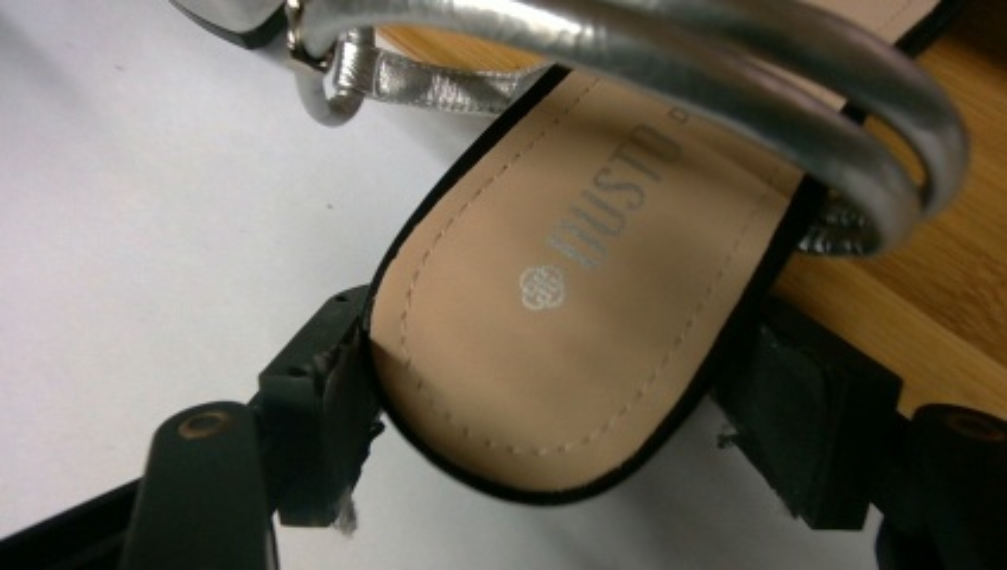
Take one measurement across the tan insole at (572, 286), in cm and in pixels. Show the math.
Physical size ≈ 4.4 cm
Endpoints: (434, 206), (701, 362)
Apparent size = √((701 - 434)² + (362 - 206)²) = 309 px
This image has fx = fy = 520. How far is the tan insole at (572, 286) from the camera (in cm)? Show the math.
Distance from the camera = focal length · physical size / apparent size = 520 · 4.4 / 309 = 7.4 cm
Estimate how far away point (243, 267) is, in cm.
14.1
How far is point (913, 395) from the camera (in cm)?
10.6
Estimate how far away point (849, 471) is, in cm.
6.7
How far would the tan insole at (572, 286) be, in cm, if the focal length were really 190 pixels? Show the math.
Distance from the camera = focal length · physical size / apparent size = 190 · 4.4 / 309 = 2.7 cm
